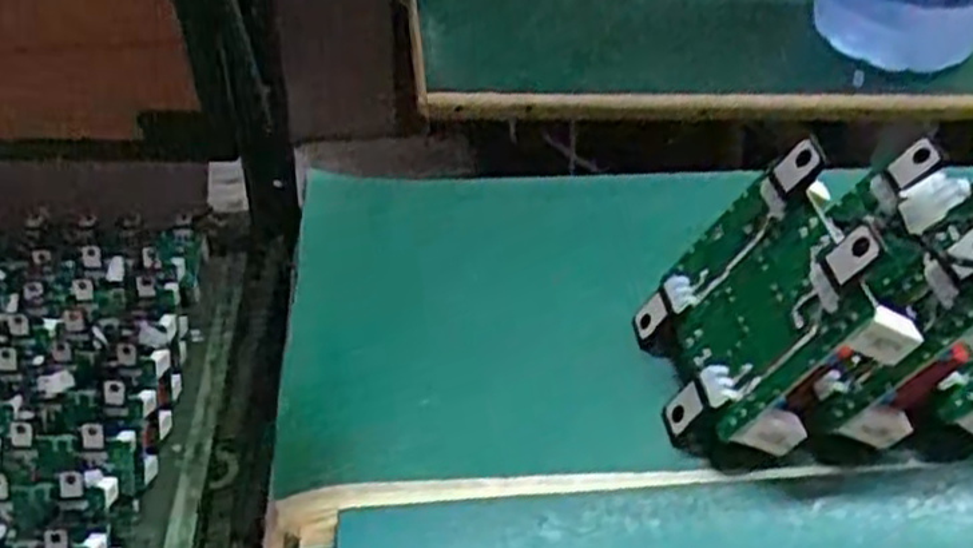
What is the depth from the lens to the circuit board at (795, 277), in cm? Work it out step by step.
Edges: (663, 418), (879, 238)
True span across the line of sight ≈ 10.1 cm
Span in the image = √((879 - 663)² + (418 - 238)²) = 281 px
Focal length ≈ 970 px
Depth = focal length × true span / span in the image = 970 × 10.1 / 281 = 34.9 cm
